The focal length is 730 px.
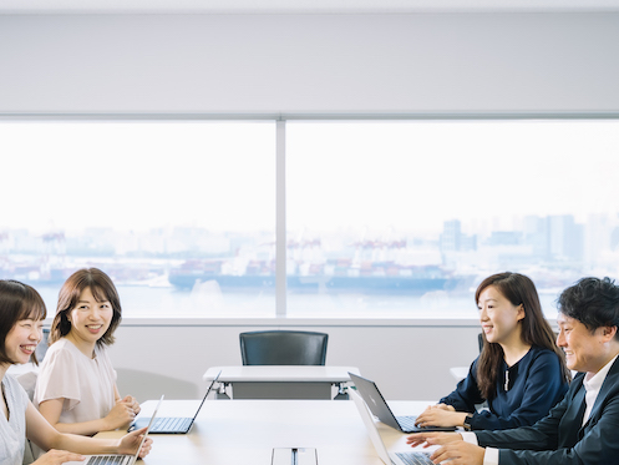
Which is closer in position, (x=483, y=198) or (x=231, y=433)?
(x=231, y=433)

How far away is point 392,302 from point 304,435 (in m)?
2.73

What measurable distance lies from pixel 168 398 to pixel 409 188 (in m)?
2.26

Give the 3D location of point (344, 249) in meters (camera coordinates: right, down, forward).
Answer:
(0.25, 0.13, 5.32)

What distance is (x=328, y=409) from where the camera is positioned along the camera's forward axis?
310 cm

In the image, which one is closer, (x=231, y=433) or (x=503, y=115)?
(x=231, y=433)

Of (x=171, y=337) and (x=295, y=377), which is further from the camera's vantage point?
(x=171, y=337)

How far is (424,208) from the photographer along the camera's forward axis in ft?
17.5

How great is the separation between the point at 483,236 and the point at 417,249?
1.59ft

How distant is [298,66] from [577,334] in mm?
3344

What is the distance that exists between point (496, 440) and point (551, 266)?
3.01m

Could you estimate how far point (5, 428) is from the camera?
87.3 inches

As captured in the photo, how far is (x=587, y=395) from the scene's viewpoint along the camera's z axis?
7.78 feet

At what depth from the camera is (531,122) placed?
17.4ft

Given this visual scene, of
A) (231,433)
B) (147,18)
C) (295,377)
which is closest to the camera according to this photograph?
(231,433)

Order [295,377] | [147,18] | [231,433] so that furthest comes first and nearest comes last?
[147,18], [295,377], [231,433]

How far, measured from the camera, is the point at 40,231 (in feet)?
17.1

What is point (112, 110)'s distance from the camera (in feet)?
16.7

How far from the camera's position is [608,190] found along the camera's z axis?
5.30 metres

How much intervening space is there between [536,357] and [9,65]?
13.4 ft

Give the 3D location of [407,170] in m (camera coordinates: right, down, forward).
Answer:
(0.71, -0.45, 5.31)

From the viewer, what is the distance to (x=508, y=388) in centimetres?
294

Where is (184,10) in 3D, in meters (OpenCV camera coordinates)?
(-0.86, -1.53, 5.03)
